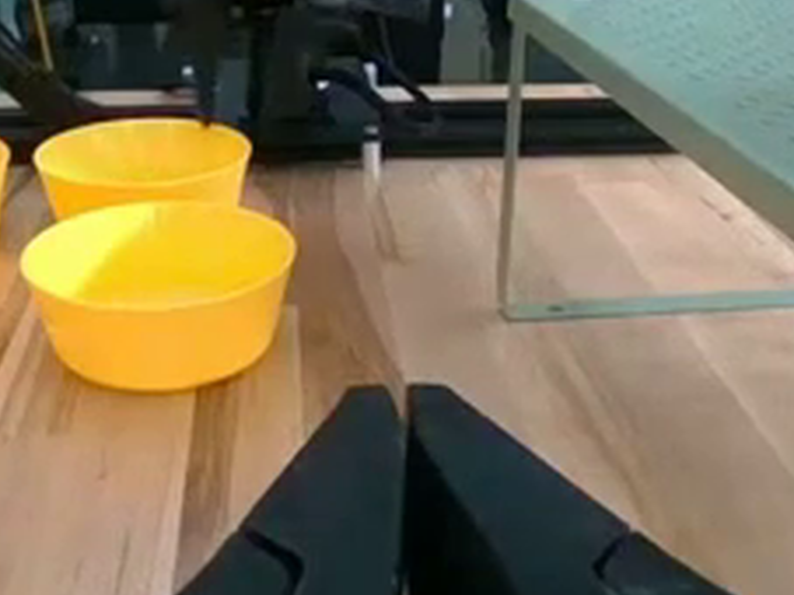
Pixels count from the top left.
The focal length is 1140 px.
[INFO] the yellow bowl at x=159, y=274 grasp width: 101 millimetres
[INFO] distance camera to the top bowl at x=183, y=159: 647 millimetres
[INFO] d(the yellow bowl at x=159, y=274, the top bowl at x=183, y=159): 120 millimetres
[INFO] depth at the yellow bowl at x=159, y=274: 544 millimetres
